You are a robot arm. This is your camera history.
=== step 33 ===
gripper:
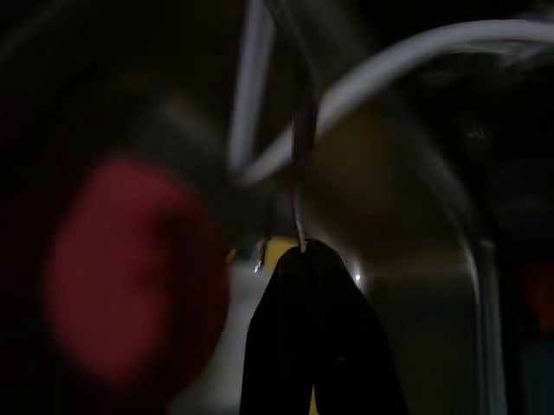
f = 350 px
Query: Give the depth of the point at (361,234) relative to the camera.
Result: About 49.3 centimeters.
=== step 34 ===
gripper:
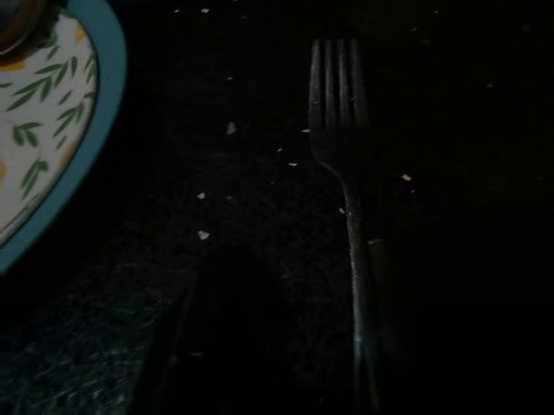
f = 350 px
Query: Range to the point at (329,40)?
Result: About 15.2 centimeters.
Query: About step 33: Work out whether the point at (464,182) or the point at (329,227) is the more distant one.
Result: The point at (329,227).
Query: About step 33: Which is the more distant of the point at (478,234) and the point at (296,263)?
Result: The point at (478,234).
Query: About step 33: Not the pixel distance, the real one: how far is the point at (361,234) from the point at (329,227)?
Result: About 4.6 centimeters.
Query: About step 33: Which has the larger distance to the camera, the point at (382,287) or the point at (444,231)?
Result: The point at (382,287).
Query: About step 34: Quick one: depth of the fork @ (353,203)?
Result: About 11.0 centimeters.
